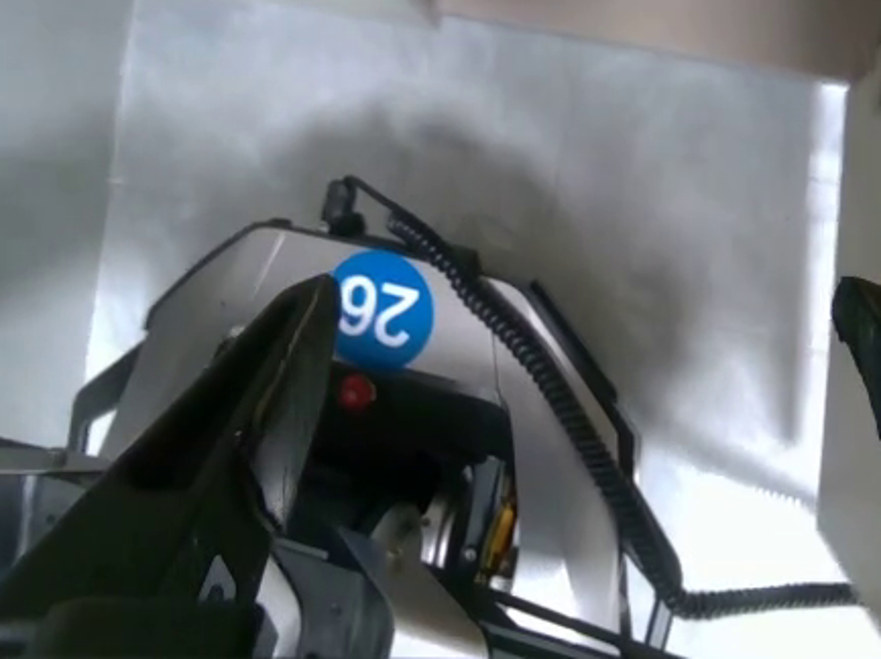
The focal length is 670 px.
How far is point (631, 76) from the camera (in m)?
0.736
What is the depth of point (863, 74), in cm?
55.2
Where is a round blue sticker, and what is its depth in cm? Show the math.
Position in the image: (385, 328)
Opposite edges: (382, 250), (385, 368)
Apparent size = √((385 - 382)² + (368 - 250)²) = 118 px
Physical size ≈ 9.7 cm
Depth = focal length · physical size / apparent size = 670 · 9.7 / 118 = 55.1 cm
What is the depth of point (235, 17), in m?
0.790
